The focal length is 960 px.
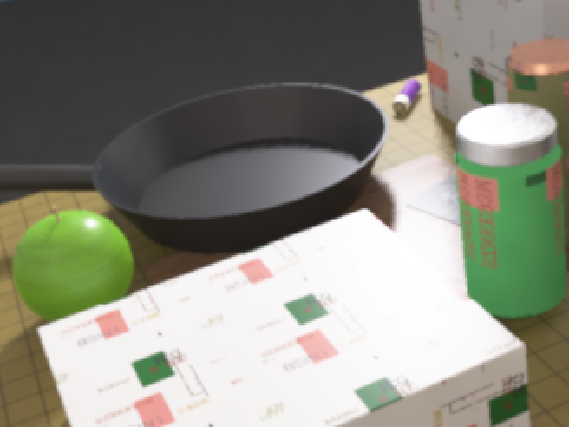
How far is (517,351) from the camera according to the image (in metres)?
0.461

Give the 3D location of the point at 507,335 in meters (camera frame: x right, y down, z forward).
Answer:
(0.110, 0.060, 0.468)

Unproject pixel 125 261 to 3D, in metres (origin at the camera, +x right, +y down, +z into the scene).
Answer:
(-0.107, 0.032, 0.646)

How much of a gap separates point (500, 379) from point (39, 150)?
2.442 metres

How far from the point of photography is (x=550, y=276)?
563 mm

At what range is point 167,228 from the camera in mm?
693

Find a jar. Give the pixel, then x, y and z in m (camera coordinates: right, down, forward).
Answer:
(510, 210), at (0.128, -0.001, 0.537)

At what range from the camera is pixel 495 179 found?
0.530 m

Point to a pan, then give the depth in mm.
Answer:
[210, 167], 834 mm

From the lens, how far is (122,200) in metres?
0.770

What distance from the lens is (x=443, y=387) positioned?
0.451 meters

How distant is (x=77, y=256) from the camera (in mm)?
621

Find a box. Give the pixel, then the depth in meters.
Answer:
[278, 401], 0.455 meters

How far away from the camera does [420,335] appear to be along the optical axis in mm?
480
